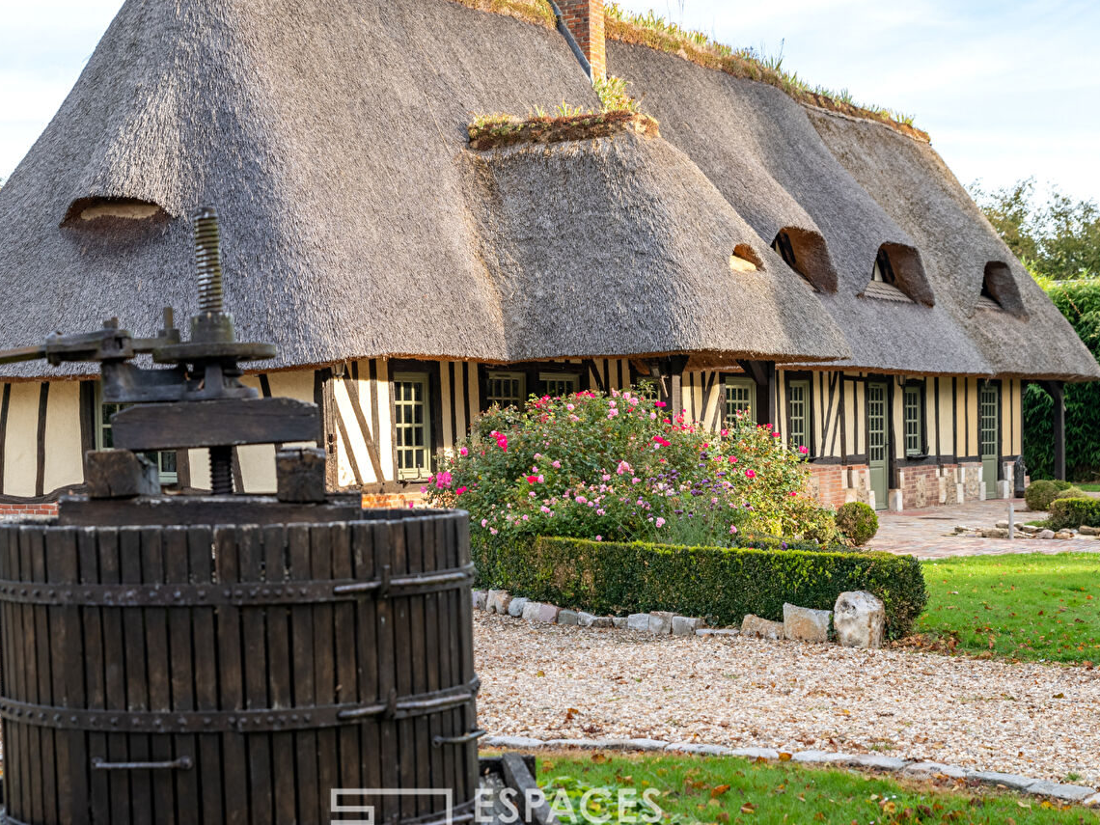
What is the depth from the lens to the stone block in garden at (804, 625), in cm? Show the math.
Opposite edges: (783, 622), (830, 622)
Actual size across the line of sight ≈ 32.2 cm
Size in the image = 830 - 783 = 47 px
Focal length ≈ 1310 px
Distance from the camera = focal length · actual size / size in the image = 1310 · 32.2 / 47 = 897.5 cm
